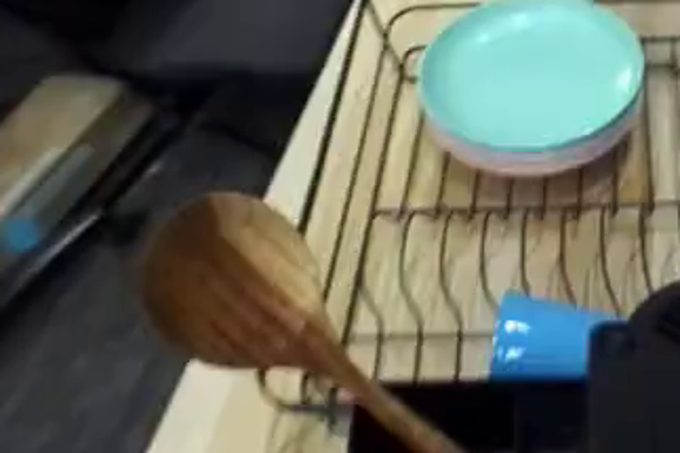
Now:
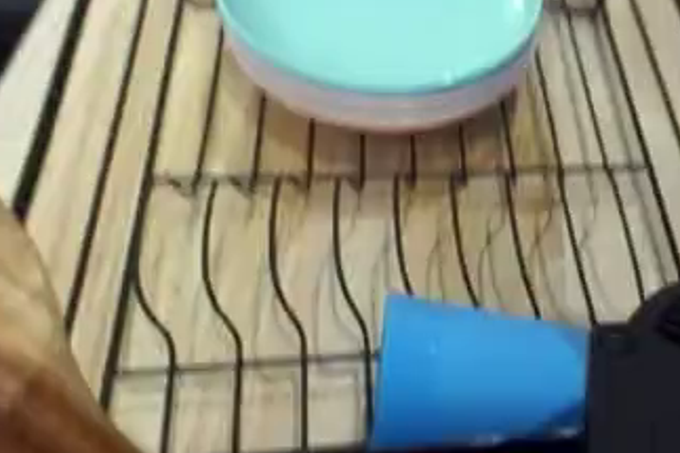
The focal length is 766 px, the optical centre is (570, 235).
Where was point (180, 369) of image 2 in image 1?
[385, 336]
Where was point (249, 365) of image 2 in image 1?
[426, 336]
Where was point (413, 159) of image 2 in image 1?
[545, 196]
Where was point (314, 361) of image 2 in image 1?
[466, 336]
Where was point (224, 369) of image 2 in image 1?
[411, 338]
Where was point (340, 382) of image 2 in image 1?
[480, 349]
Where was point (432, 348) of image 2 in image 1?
[524, 325]
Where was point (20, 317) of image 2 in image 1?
[305, 291]
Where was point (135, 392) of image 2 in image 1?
[360, 348]
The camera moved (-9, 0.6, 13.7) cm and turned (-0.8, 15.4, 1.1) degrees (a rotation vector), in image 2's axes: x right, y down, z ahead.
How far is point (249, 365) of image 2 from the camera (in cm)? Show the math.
In image 1: (426, 336)
Lens distortion: small
Without the rotation = (426, 336) rotated by (0.8, -15.4, -1.1) degrees = (198, 339)
Shift in x = 198 - 249 = -51 px
Pixels from centre = 198 - 570 = -372 px
Depth = (focal length * move right - pixels from centre * move ahead) / shift = (766 * (-9) - (-372) * 13.7) / (-51) = (-6894 - (-5096.4)) / (-51) = -1797.6 / (-51) = 35.2 cm
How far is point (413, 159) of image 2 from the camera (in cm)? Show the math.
In image 1: (545, 196)
Lens distortion: small
Without the rotation = (545, 196) rotated by (0.8, -15.4, -1.1) degrees = (331, 186)
Shift in x = 331 - 413 = -82 px
Pixels from centre = 331 - 570 = -239 px
Depth = (focal length * move right - pixels from centre * move ahead) / shift = (766 * (-9) - (-239) * 13.7) / (-82) = (-6894 - (-3274.3)) / (-82) = -3619.7 / (-82) = 44.1 cm
